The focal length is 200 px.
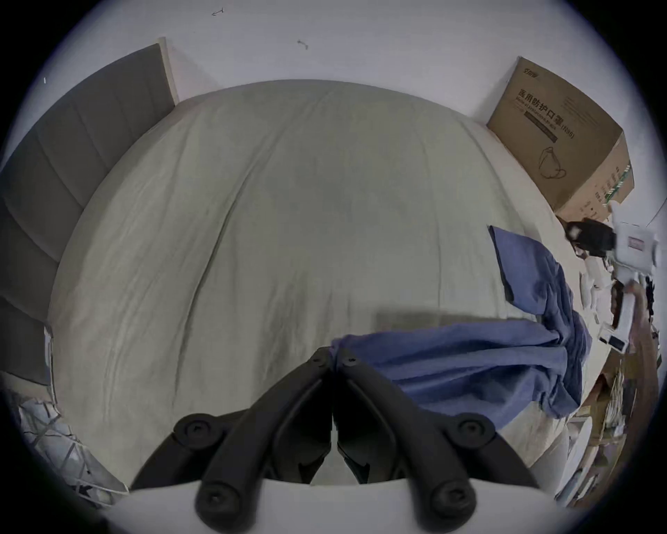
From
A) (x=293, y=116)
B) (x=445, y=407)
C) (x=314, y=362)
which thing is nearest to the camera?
(x=314, y=362)

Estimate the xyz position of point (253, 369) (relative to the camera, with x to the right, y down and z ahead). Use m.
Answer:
(-0.070, 0.089, 0.148)

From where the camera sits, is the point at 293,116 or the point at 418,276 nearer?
the point at 418,276

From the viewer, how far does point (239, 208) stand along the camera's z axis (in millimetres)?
219

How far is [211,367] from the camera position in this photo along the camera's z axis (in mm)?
143

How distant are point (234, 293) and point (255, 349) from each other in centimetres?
5.8

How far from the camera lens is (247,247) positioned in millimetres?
198

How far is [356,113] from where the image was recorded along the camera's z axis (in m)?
0.38

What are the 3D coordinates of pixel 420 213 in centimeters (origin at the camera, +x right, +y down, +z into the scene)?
(11.7, -7.4, 24.3)

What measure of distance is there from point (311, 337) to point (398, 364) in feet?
0.28

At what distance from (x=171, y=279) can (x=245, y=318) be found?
107mm

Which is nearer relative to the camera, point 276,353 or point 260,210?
point 276,353

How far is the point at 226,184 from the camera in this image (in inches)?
9.33

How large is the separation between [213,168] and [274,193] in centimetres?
13.6

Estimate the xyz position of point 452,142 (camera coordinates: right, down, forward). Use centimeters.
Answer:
(30.9, -32.7, 38.4)

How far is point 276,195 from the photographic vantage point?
23.2cm

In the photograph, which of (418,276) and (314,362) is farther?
(418,276)

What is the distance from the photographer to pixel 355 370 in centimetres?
8.0

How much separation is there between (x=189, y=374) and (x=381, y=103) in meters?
0.72

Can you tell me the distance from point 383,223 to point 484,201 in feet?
0.78

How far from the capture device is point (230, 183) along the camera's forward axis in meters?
0.24

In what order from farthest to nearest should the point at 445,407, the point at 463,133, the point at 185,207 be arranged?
the point at 463,133
the point at 185,207
the point at 445,407

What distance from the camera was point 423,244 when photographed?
8.68 inches
